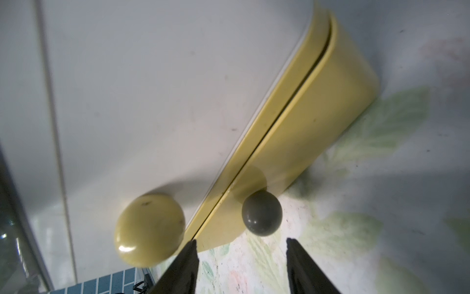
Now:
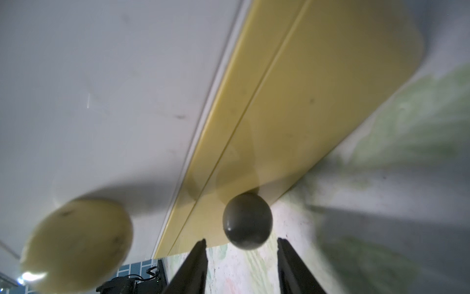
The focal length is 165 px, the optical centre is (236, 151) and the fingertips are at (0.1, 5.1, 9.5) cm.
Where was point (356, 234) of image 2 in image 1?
[340, 208]
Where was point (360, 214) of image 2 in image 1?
[342, 193]
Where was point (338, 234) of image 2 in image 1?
[327, 210]
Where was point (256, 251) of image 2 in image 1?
[260, 239]
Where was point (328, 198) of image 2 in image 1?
[319, 185]
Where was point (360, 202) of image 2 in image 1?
[342, 185]
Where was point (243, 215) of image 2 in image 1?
[260, 208]
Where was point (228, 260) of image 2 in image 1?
[231, 254]
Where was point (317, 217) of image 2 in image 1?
[311, 201]
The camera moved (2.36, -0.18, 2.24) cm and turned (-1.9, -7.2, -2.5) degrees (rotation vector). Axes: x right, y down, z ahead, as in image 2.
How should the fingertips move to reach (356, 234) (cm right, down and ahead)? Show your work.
In image 1: (340, 208)
Lens distortion: small
Without the rotation = (340, 208) rotated by (1.9, 7.2, 2.5) degrees = (367, 212)
Parallax in y = 212 - 234 = -22 px
Pixels from centre = 212 - 151 = 61 px
Depth = (focal length * move down - pixels from centre * move ahead) / parallax = (165 * (-0.18) - 61 * 2.24) / (-22) = (-29.7 - 136.64) / (-22) = -166.34 / (-22) = 7.6 cm
Right of the camera: about 5.5 cm
Down from the camera: about 3.5 cm
Offset = (right, down, depth) - fingertips = (5.5, 3.5, 7.6) - (0.1, 5.1, 9.5) = (5.4, -1.6, -1.9) cm
Between the fingers? no
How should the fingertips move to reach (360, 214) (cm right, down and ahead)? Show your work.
In image 1: (342, 193)
Lens distortion: small
Without the rotation = (342, 193) rotated by (1.9, 7.2, 2.5) degrees = (371, 196)
Parallax in y = 196 - 214 = -18 px
Pixels from centre = 196 - 151 = 45 px
Depth = (focal length * move down - pixels from centre * move ahead) / parallax = (165 * (-0.18) - 45 * 2.24) / (-18) = (-29.7 - 100.8) / (-18) = -130.5 / (-18) = 7.2 cm
Right of the camera: about 5.3 cm
Down from the camera: about 2.6 cm
Offset = (right, down, depth) - fingertips = (5.3, 2.6, 7.2) - (0.1, 5.1, 9.5) = (5.2, -2.5, -2.3) cm
Between the fingers? no
